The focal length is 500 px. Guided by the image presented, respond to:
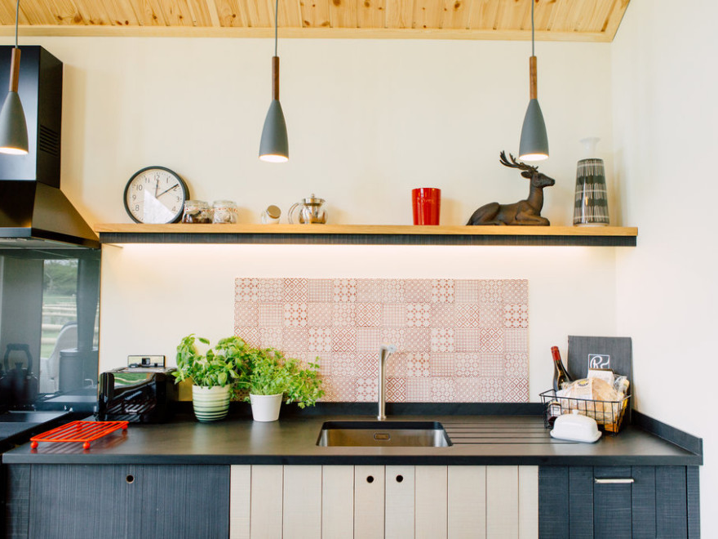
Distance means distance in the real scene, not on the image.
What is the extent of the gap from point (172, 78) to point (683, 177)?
2.35m

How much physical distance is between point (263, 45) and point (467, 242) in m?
1.44

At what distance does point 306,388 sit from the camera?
232 cm

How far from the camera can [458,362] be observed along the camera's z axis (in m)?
2.47

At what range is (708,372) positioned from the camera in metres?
1.78

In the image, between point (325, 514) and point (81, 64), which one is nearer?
point (325, 514)

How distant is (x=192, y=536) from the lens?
181cm

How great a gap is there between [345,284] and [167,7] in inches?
63.4

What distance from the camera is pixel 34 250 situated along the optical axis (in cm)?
243

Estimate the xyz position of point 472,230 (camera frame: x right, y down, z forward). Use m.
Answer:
(0.51, -0.17, 2.24)

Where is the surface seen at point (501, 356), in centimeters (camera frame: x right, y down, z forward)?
(71, 43, 248)

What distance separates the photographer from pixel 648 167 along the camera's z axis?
2.18m

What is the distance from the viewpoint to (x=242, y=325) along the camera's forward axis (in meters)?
2.47

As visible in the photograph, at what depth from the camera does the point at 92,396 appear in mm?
2422

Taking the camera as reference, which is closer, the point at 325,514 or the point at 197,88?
the point at 325,514

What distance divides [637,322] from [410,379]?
1077 millimetres

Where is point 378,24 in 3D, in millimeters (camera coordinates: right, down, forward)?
(100, -1233, 2511)

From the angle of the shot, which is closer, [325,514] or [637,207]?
[325,514]

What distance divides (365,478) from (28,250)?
1.96m

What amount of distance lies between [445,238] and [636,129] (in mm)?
1006

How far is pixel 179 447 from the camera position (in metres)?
1.87
